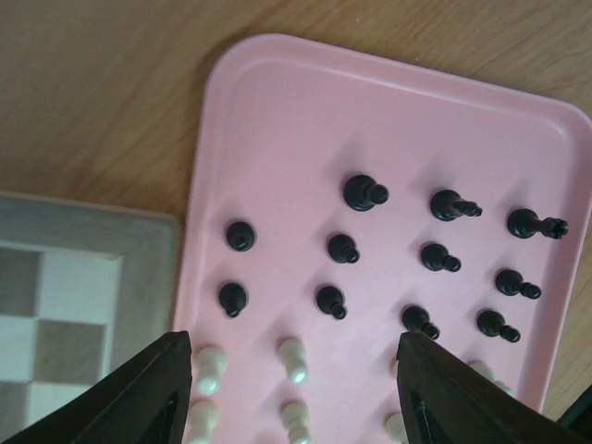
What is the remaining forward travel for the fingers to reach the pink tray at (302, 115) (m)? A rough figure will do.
0.12 m or so.

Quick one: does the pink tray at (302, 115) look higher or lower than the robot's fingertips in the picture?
In the picture, the pink tray at (302, 115) appears higher than the robot's fingertips.

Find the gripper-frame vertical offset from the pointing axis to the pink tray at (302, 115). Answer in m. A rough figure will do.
Shift 0.04 m up.

